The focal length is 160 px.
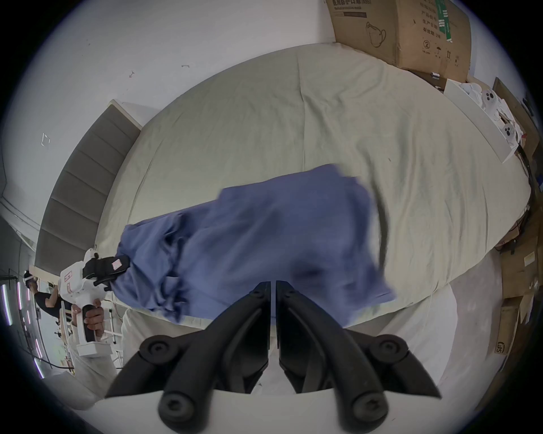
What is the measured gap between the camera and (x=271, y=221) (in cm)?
18.0

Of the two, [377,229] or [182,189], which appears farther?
[182,189]

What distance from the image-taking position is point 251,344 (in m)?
0.06

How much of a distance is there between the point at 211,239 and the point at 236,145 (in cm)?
18.4

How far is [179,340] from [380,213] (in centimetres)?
21.0

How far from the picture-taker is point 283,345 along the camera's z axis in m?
0.08

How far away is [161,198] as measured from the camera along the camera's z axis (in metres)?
0.31

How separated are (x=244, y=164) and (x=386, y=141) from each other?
0.778 feet

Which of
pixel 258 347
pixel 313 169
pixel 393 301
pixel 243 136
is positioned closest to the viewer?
pixel 258 347

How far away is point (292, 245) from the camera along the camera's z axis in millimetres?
161

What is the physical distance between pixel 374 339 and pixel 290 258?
0.12 m

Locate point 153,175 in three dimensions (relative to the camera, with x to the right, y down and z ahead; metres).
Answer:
(-0.342, -0.123, 0.374)

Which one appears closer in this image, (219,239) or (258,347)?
(258,347)

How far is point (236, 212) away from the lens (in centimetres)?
21.0

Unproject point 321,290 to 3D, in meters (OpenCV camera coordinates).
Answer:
(0.047, 0.069, 0.137)

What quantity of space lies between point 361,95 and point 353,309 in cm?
38.9

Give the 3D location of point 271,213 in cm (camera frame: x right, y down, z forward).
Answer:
(0.1, -0.4, 18.2)

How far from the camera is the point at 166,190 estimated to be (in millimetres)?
313

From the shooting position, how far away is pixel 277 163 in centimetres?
23.5

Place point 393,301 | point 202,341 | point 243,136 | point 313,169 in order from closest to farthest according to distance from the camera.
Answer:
point 202,341 < point 393,301 < point 313,169 < point 243,136

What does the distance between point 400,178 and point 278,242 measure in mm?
184

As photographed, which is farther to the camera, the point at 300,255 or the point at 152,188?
the point at 152,188

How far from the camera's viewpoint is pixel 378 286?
0.427 ft
